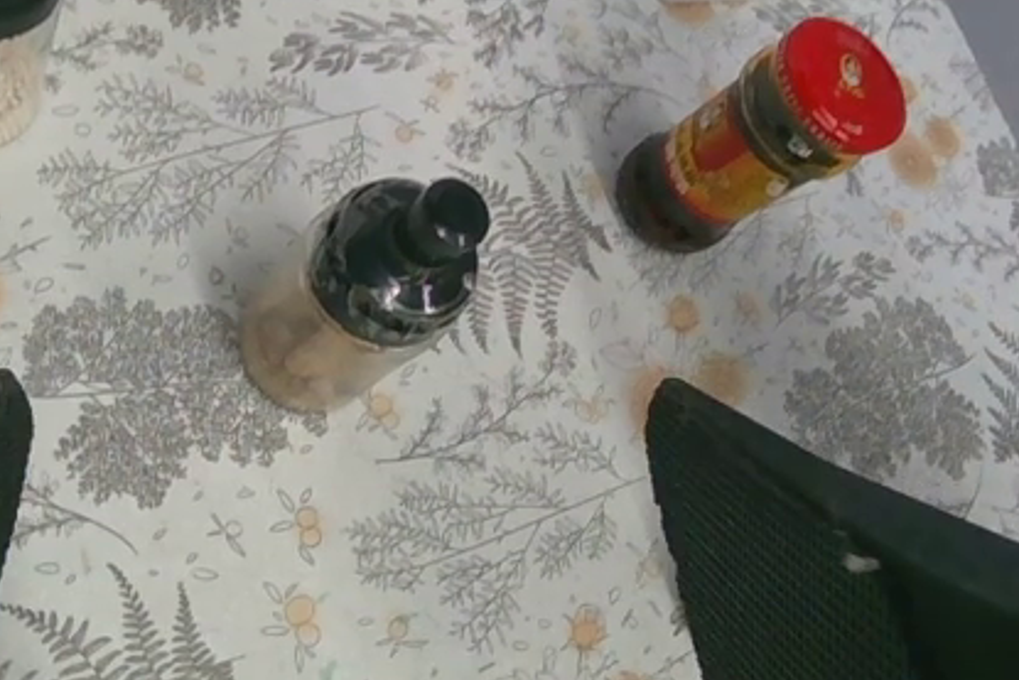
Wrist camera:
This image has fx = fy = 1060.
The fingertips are 0.28 metres off the table.
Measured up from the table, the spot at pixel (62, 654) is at 0.00 metres.
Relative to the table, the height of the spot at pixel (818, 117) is 0.13 metres.
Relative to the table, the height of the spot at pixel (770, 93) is 0.12 metres.
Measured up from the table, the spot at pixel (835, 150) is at 0.13 metres.
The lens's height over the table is 0.42 metres.
